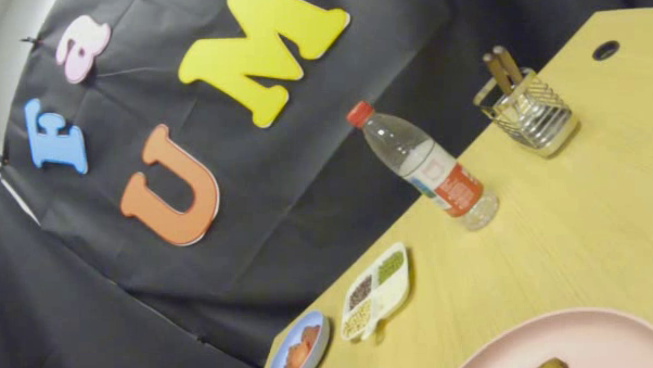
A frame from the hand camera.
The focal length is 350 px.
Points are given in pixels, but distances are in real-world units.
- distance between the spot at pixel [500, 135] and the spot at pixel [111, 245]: 108 cm.
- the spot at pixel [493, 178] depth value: 52 cm.
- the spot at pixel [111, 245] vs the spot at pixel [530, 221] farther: The spot at pixel [111, 245].
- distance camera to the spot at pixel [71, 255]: 88 cm.
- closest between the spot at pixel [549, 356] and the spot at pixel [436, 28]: The spot at pixel [549, 356].
